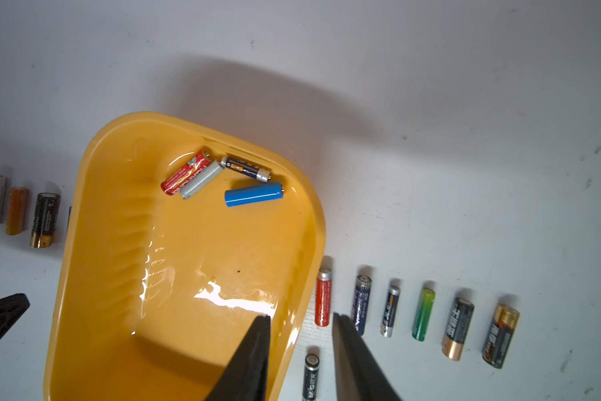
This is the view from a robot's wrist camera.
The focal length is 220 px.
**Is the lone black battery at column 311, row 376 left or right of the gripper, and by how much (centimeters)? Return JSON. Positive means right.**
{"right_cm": 1.1}

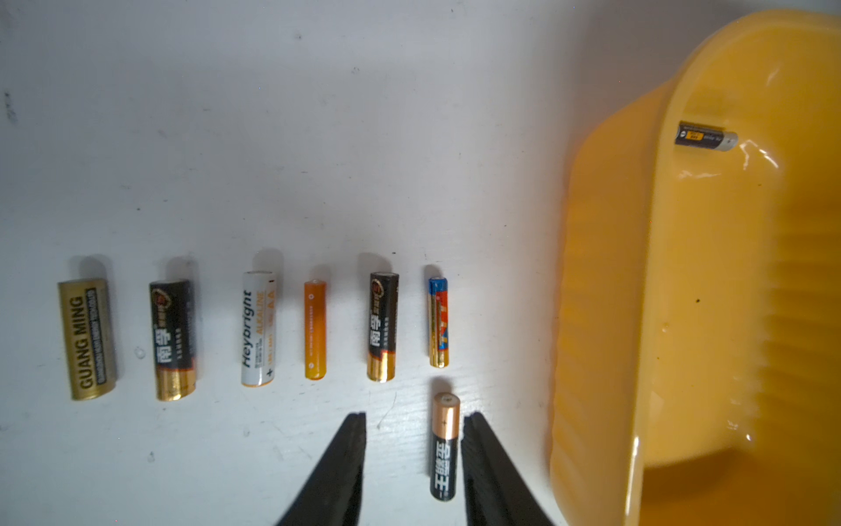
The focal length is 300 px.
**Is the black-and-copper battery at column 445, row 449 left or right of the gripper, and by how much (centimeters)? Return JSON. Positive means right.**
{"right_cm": 1.4}

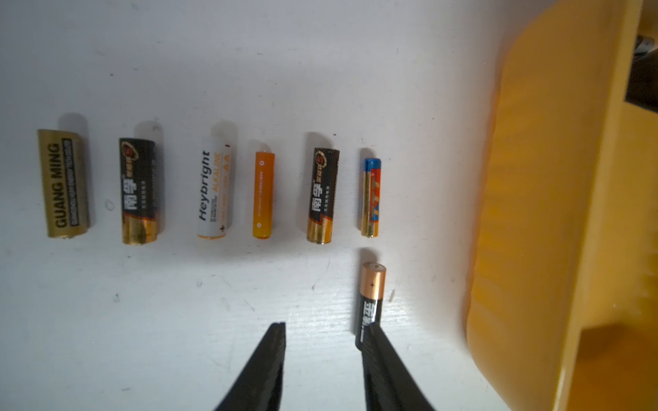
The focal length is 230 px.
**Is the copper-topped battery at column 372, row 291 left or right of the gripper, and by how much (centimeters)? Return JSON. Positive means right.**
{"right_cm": 2.6}

